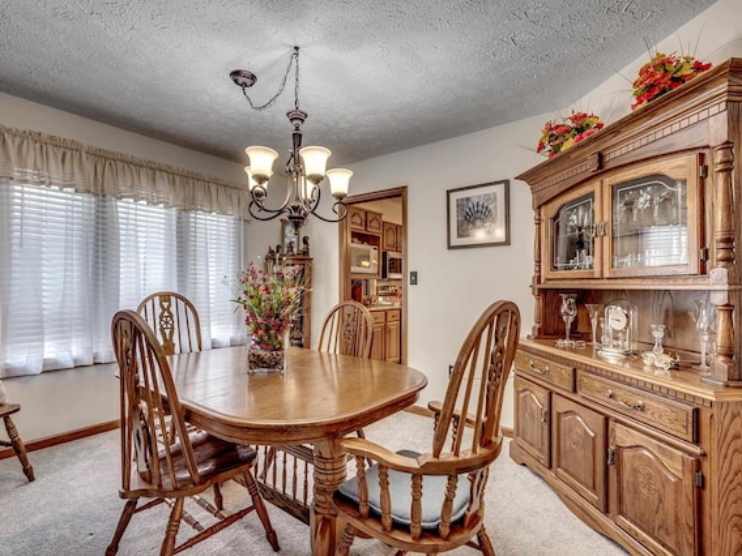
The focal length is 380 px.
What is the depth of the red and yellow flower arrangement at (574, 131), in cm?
218.8
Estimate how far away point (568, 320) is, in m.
2.258
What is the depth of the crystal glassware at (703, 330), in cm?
156.3
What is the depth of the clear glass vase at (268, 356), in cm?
184.4
